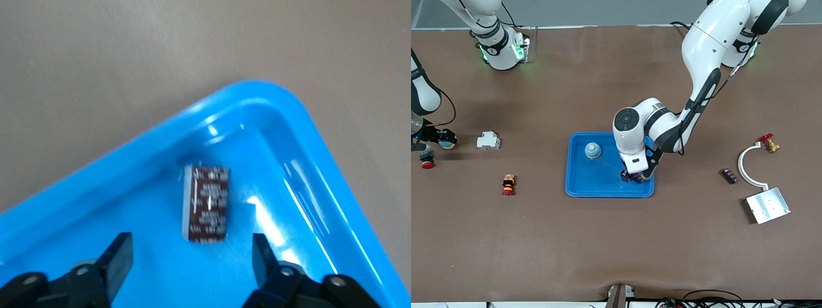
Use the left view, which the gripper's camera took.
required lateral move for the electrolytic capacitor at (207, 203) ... right
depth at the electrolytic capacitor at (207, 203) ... 145 millimeters
